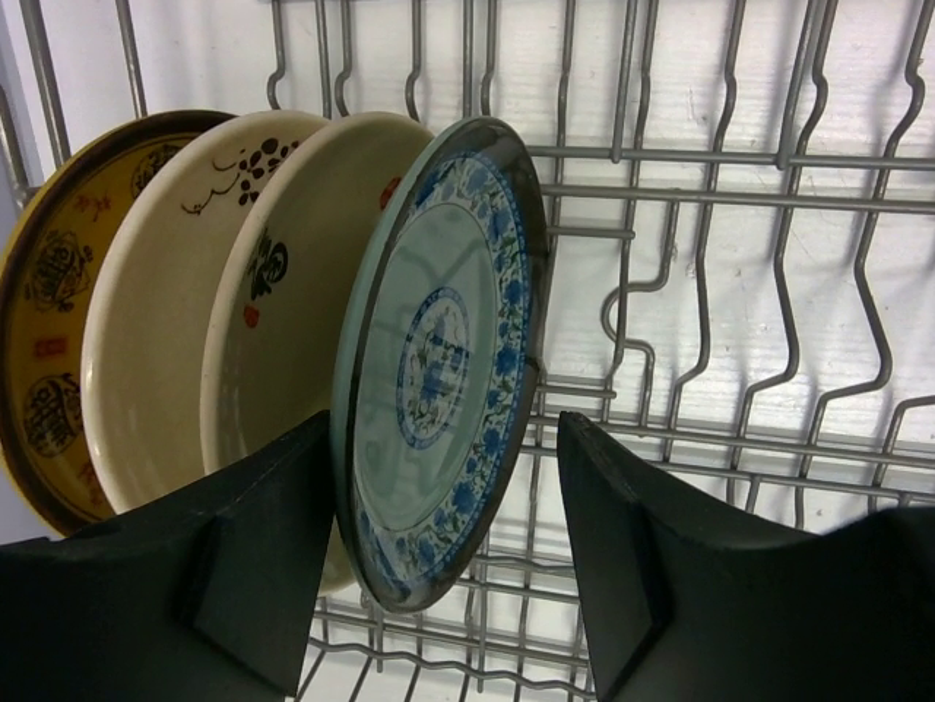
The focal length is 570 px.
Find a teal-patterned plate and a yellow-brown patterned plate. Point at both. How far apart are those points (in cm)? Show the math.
Teal-patterned plate: at (439, 367), depth ≈ 18.7 cm
Yellow-brown patterned plate: at (44, 293), depth ≈ 14.7 cm
Difference in the image plane ≈ 10.3 cm
Depth difference = 18.7 − 14.7 = 4.0 cm
Straight-line distance = √(difference in the image plane² + depth difference²) = √(10.3² + 4.0²) = 11.0 cm
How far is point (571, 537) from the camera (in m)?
0.127
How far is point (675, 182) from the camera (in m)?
0.216
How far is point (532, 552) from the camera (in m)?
0.289
